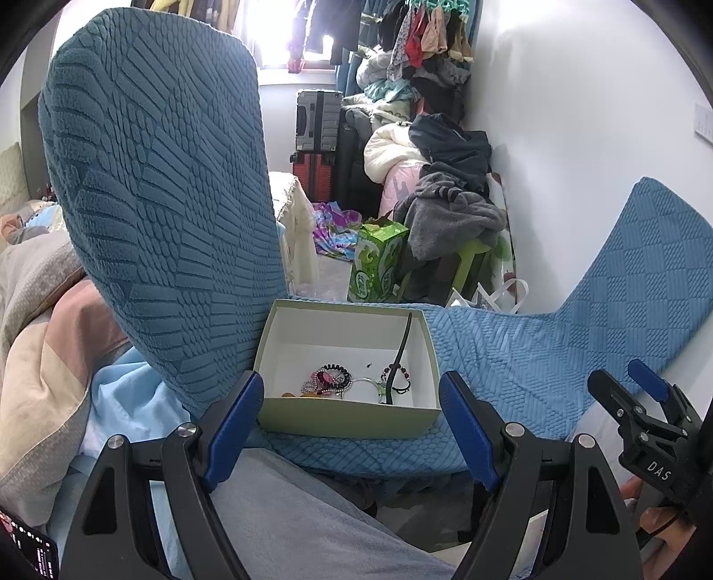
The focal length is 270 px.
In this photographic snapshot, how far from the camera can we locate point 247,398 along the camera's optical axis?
0.10 metres

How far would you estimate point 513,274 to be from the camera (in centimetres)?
95.4

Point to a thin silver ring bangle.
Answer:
(363,386)

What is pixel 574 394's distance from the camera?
0.46m

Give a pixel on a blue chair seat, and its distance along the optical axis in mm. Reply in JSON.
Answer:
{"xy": [513, 357], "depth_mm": 521}

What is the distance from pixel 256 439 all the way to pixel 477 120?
1.70m

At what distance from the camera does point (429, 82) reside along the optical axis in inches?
46.37

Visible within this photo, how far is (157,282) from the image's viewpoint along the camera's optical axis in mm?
167

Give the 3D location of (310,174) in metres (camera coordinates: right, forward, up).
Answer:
(-0.259, 1.618, 0.795)

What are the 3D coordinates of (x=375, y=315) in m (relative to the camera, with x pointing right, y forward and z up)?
(0.040, 0.448, -0.026)

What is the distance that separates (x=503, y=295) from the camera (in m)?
0.92

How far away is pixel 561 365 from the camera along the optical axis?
0.52 m

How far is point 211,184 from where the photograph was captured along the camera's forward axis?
0.24 metres

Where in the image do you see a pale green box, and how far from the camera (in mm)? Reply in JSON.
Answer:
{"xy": [343, 417], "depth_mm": 333}

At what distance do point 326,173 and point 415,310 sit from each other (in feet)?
4.78

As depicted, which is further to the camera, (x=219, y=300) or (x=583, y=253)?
(x=583, y=253)

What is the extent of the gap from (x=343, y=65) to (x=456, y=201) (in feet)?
5.02

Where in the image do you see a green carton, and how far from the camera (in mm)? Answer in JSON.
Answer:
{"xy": [379, 263], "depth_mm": 1011}

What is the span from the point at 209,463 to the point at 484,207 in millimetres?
983

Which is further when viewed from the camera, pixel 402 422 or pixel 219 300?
pixel 402 422

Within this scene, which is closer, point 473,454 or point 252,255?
point 473,454

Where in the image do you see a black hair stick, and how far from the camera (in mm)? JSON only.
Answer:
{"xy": [400, 353], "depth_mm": 424}
